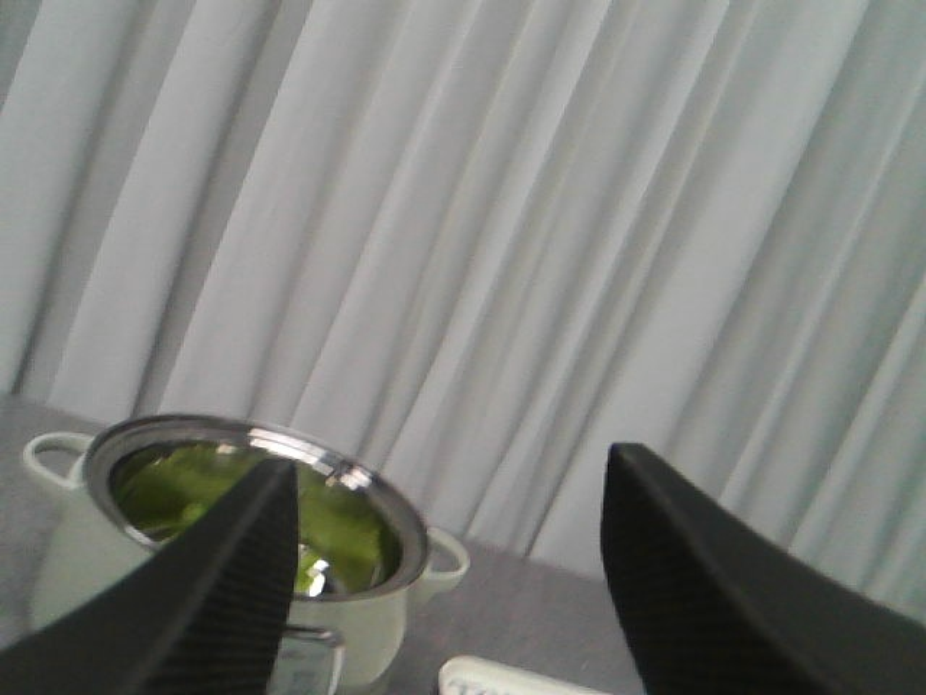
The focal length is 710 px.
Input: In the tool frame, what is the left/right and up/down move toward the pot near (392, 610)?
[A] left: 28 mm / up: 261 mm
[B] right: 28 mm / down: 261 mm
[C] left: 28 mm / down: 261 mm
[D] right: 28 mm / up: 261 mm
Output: C
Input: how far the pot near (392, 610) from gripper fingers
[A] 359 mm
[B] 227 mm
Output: A
